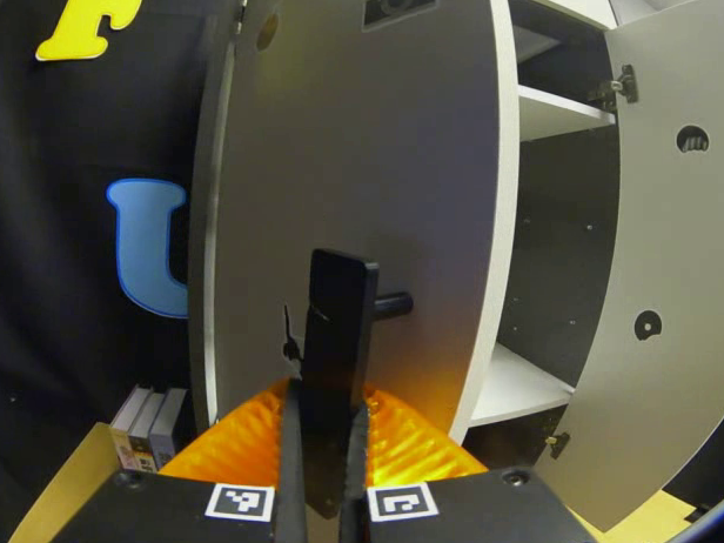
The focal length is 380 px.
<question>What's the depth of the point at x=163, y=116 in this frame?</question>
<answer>54.5cm</answer>
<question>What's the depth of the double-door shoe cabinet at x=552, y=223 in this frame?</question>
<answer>54.5cm</answer>
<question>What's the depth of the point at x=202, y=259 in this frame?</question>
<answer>29.4cm</answer>
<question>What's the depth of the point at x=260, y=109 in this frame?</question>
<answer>23.0cm</answer>
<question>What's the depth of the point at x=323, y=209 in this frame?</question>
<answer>17.9cm</answer>
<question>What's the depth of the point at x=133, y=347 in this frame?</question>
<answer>62.5cm</answer>
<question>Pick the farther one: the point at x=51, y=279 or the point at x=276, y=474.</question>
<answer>the point at x=51, y=279</answer>
